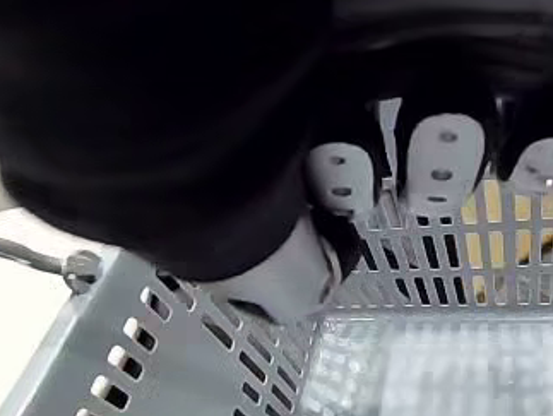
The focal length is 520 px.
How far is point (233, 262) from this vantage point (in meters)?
0.081

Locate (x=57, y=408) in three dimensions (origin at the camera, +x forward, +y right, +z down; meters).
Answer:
(0.196, -0.079, 0.073)

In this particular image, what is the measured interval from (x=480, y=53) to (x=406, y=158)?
0.062ft

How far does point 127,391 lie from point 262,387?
0.123m

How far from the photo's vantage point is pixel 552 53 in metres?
0.070

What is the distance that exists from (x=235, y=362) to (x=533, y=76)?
26.7 cm

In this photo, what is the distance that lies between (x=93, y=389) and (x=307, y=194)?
15.9 centimetres

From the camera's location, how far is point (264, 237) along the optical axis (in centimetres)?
7.9

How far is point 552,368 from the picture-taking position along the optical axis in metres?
0.309

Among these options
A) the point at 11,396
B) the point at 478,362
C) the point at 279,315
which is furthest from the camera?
the point at 478,362

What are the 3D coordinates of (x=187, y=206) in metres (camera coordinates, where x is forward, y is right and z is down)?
(0.071, -0.012, 0.000)

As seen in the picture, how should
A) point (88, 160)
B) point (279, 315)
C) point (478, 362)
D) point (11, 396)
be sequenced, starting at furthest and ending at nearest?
point (478, 362) > point (11, 396) > point (279, 315) > point (88, 160)

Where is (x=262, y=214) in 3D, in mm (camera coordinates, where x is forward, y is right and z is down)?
(76, -2, 1)

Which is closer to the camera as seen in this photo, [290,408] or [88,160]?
[88,160]

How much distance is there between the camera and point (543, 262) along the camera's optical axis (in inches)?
12.88

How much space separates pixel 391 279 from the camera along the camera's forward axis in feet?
1.149

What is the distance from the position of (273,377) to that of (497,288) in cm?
16.4

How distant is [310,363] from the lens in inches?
14.81

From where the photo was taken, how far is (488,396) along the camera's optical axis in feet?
1.036

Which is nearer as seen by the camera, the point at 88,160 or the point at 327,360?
the point at 88,160

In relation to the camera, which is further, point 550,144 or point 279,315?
point 279,315

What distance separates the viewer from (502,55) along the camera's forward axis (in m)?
0.072

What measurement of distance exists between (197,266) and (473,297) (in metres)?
0.307
